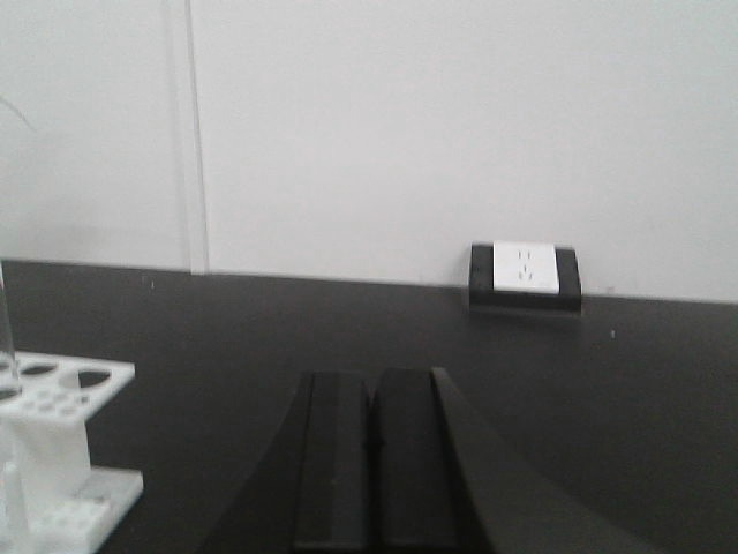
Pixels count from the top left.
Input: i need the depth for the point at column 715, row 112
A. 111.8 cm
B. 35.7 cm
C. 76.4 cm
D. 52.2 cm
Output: C. 76.4 cm
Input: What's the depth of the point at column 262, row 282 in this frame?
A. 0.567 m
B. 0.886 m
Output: B. 0.886 m
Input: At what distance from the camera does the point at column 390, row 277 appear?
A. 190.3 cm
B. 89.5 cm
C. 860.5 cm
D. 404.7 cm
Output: B. 89.5 cm
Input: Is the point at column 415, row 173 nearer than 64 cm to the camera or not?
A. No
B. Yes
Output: A. No
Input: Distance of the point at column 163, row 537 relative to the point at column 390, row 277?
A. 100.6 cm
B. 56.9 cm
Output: B. 56.9 cm
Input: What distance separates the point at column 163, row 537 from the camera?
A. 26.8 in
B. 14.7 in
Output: B. 14.7 in
